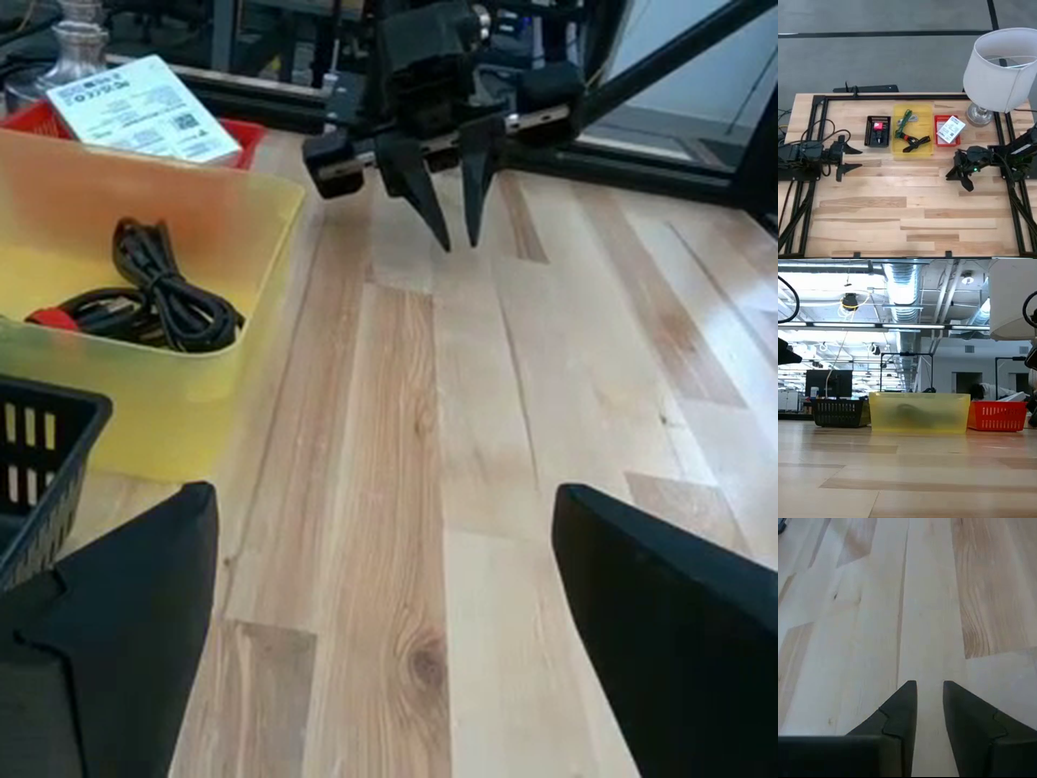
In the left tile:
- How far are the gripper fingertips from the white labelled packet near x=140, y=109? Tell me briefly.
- The gap is 43.0 cm.
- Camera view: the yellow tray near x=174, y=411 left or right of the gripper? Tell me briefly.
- Left, that's it.
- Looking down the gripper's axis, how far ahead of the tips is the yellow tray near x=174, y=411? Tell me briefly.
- Looks like 13.9 cm.
